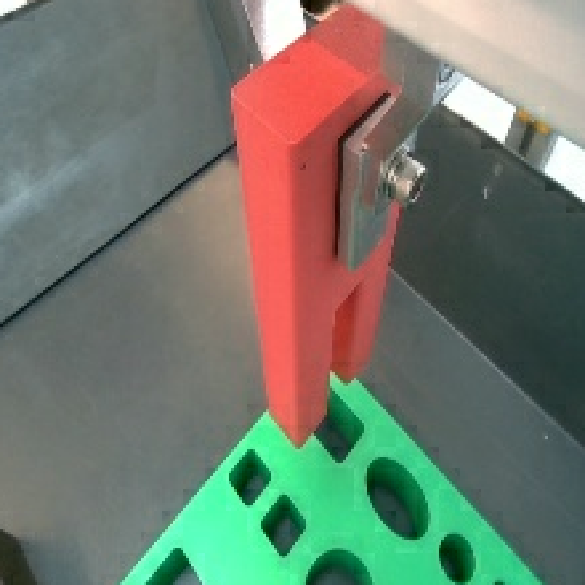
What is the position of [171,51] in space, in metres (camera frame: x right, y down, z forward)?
(-0.154, -0.230, 0.532)

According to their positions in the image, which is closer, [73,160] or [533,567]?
[533,567]

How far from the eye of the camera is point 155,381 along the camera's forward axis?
427 mm

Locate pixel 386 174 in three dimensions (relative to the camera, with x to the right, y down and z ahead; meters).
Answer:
(0.026, -0.024, 0.113)

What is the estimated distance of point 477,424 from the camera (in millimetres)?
402

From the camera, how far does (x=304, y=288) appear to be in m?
0.14

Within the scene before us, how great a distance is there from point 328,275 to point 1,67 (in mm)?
454

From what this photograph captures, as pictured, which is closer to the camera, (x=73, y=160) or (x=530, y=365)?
(x=530, y=365)

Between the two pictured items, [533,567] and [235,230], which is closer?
[533,567]

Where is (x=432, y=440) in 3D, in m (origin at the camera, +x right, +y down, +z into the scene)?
(0.135, 0.107, 0.396)

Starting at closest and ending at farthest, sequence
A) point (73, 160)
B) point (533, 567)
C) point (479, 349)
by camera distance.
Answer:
point (533, 567)
point (479, 349)
point (73, 160)

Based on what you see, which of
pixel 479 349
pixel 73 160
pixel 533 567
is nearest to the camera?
pixel 533 567

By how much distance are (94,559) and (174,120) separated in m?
0.39

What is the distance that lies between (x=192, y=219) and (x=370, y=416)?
0.30 m

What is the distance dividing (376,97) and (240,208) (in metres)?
0.43

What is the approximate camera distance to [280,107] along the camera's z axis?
0.352 feet

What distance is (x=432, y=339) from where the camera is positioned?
0.45 m

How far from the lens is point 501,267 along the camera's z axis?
1.255 ft

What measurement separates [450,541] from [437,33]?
12.73 inches

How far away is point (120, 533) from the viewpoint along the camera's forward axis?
36.3 cm

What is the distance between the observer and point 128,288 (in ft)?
1.58

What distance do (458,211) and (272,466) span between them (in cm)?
24.7

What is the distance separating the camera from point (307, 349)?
0.555ft
